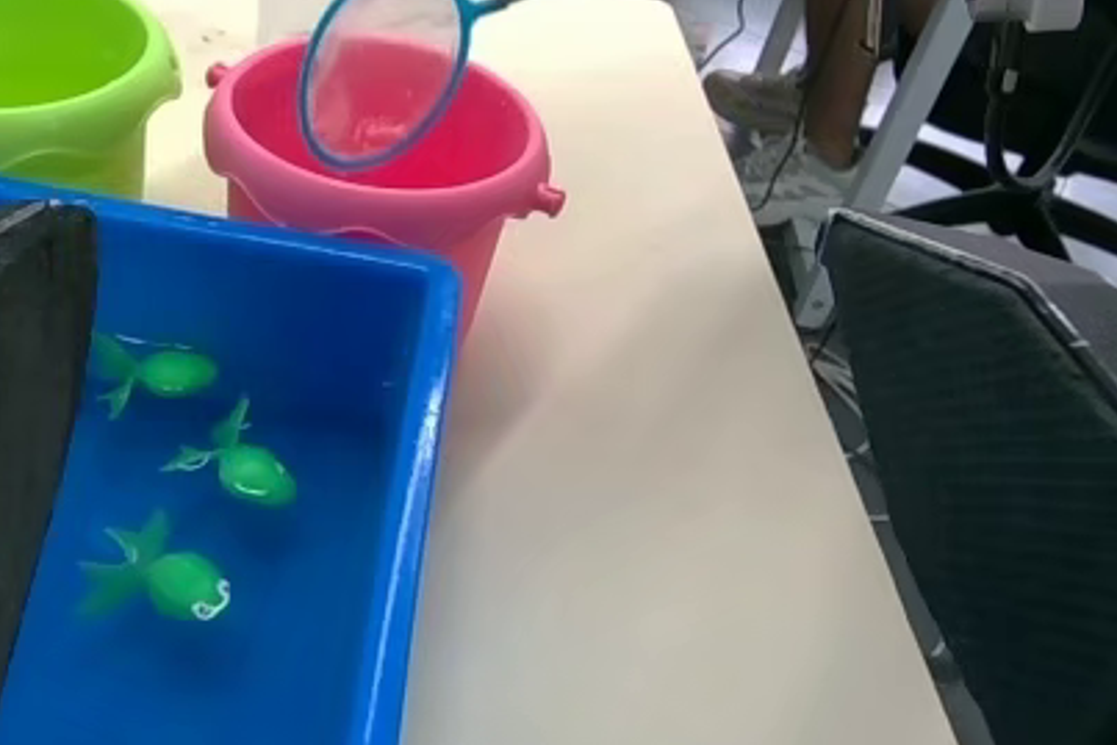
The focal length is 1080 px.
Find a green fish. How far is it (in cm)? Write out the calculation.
Pixel: (181, 582)
Opposite edges: (81, 562), (217, 569)
Apparent size = sqrt((217 - 81)^2 + (569 - 562)^2) = 136 px
True size: about 3.6 cm
Distance from the camera = focal length * true size / apparent size = 1080 * 3.6 / 136 = 28.6 cm
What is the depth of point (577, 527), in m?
0.338
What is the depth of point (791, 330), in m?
0.428
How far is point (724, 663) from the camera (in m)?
0.306
